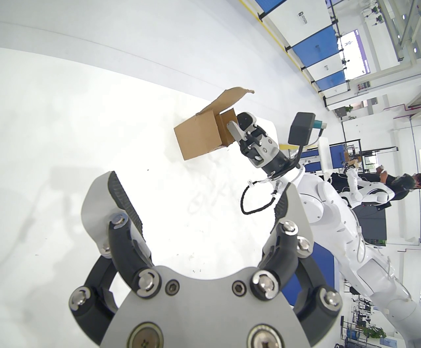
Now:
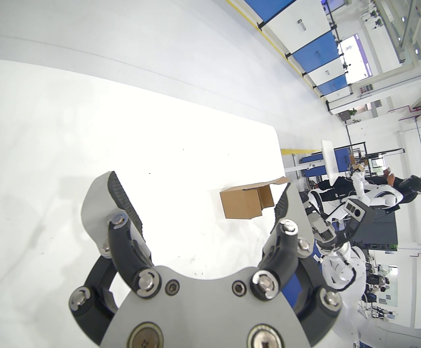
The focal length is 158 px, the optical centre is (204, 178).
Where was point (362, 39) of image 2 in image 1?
[362, 35]
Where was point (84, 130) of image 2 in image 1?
[78, 123]
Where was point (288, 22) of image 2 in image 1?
[289, 14]
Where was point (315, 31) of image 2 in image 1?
[316, 25]
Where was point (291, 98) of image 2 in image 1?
[289, 93]
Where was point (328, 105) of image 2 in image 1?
[325, 101]
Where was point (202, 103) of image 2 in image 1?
[200, 95]
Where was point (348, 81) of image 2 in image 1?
[346, 78]
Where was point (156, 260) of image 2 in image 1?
[155, 258]
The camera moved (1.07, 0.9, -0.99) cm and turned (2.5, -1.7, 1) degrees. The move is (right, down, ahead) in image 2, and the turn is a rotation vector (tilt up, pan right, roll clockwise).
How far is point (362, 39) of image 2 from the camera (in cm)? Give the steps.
Same point in image 1: (362, 35)
Lens distortion: too large to triangulate
Estimated depth ≈ 362.9 cm
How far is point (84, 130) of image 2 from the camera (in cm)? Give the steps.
Same point in image 1: (78, 123)
Lens distortion: too large to triangulate
Estimated depth ≈ 26.1 cm
